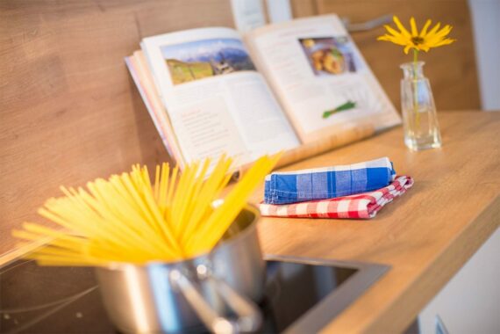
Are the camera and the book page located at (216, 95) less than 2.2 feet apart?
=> no
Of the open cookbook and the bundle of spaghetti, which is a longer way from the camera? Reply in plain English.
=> Farther: the open cookbook
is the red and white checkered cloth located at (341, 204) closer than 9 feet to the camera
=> yes
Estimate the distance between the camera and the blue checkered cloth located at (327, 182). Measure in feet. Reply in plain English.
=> I'd say 3.9 feet.
